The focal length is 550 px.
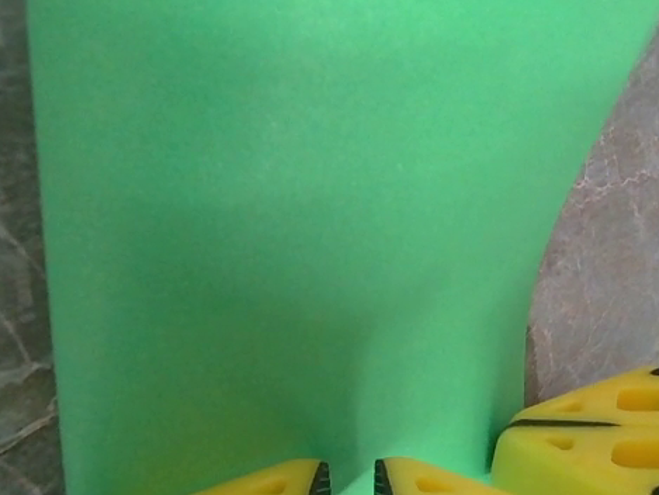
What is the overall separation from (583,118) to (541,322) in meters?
0.045

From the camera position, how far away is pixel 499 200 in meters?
0.103

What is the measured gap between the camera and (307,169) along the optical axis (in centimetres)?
7.9

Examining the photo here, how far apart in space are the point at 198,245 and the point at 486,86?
0.056 m

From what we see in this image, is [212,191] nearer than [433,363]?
Yes

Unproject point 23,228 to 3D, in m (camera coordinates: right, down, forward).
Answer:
(-0.034, -0.002, 0.062)

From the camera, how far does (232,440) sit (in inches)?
3.17

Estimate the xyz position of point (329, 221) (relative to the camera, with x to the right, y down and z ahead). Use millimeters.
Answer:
(0, -4, 83)

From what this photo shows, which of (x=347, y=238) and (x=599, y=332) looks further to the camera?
(x=599, y=332)

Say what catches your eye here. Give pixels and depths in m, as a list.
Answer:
- sheet (321, 191): 0.081 m

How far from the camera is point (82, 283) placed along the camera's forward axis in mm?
65

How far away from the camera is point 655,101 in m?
0.137

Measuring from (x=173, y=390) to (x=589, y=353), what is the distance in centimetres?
10.8

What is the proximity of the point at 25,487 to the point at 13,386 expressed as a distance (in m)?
0.013

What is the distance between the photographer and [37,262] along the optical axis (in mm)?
64

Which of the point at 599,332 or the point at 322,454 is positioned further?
the point at 599,332

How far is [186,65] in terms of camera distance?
0.221 feet

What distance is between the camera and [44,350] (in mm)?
65
